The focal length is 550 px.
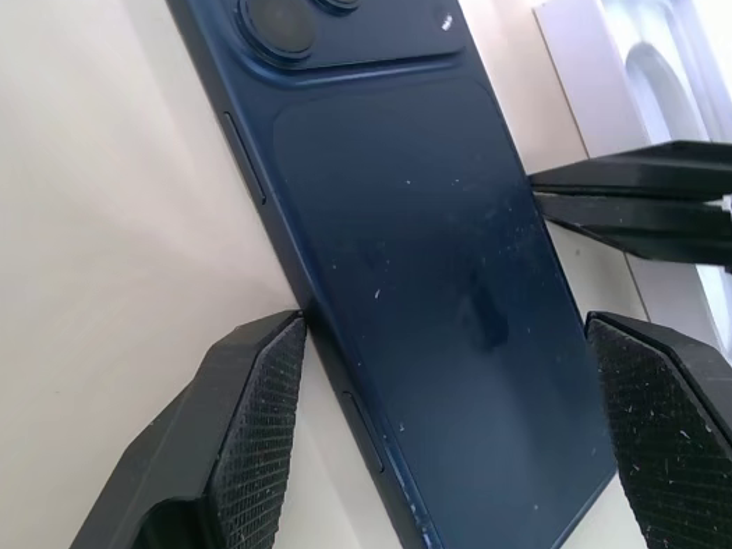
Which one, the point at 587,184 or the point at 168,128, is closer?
the point at 168,128

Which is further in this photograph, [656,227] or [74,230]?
[656,227]

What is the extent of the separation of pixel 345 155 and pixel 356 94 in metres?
0.01

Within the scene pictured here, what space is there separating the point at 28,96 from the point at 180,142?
0.076 feet

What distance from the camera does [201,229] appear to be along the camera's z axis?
99 millimetres

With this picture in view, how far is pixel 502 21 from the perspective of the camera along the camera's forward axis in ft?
0.57

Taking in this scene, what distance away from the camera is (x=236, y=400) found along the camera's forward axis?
0.07 m

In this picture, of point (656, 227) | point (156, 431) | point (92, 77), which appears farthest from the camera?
point (656, 227)

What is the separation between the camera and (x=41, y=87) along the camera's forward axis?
89 millimetres

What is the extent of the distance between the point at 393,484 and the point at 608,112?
14.9 cm

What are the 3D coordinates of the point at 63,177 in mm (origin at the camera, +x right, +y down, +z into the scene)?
(-48, -15, 89)

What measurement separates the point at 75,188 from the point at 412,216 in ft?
0.20

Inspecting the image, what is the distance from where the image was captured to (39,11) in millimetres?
90

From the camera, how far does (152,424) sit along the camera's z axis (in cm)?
7.0

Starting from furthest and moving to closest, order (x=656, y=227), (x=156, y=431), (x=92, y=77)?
(x=656, y=227) → (x=92, y=77) → (x=156, y=431)

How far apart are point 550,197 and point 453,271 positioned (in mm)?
44

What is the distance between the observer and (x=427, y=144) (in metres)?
0.12

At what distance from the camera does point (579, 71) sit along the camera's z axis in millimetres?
187

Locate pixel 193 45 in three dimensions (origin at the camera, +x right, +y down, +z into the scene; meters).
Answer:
(-0.030, -0.040, 0.098)

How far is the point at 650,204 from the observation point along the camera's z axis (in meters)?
0.14

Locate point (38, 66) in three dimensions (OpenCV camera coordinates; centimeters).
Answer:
(-5.2, -3.3, 8.9)
